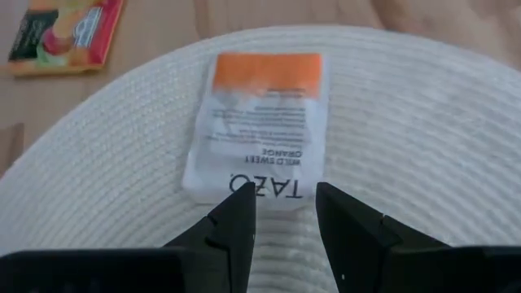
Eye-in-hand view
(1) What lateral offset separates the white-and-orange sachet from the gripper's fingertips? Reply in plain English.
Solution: 13 millimetres to the left.
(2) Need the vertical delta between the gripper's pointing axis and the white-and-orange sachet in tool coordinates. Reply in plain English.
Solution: Just 20 millimetres up.
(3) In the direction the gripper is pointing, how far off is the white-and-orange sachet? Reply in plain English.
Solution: Around 37 millimetres to go.
